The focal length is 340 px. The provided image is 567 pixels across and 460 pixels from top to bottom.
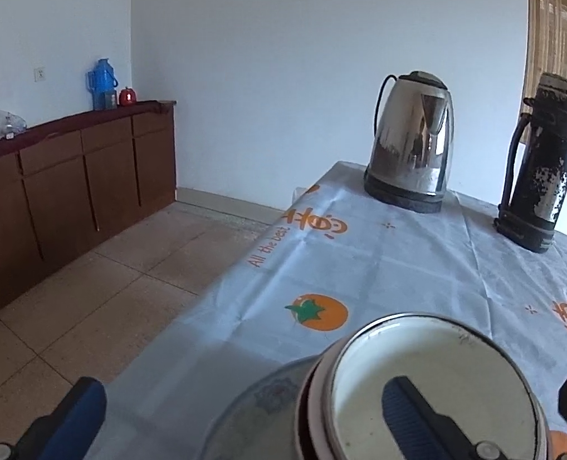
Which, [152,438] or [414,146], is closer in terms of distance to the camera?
[152,438]

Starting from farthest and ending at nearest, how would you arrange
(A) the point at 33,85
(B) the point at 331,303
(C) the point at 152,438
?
(A) the point at 33,85
(B) the point at 331,303
(C) the point at 152,438

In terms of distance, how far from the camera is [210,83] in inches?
82.24

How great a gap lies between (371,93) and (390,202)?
54.79 inches

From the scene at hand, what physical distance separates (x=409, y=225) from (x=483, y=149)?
1474 mm

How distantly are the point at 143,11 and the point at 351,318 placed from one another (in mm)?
2656

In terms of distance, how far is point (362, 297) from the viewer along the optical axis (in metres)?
0.336

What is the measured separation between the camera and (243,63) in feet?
6.398

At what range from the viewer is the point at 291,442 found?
0.162m

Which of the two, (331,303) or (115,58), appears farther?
(115,58)

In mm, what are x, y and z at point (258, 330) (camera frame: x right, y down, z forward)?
(-21, 85, 278)

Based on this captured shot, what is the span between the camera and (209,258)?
1887mm

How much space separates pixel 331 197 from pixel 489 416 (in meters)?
0.478

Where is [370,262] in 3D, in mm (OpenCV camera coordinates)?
(106, 37, 402)

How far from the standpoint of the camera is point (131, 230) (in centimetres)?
209.6

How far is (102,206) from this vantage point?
186.6 cm

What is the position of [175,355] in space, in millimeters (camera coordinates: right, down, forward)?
(-83, 96, 241)

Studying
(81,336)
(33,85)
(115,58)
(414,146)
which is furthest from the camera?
(115,58)

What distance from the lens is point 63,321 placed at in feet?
4.243

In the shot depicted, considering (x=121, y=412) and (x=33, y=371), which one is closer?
(x=121, y=412)

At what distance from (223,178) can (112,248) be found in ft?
2.957

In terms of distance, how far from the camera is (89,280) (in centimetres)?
158.4

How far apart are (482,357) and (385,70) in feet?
6.055
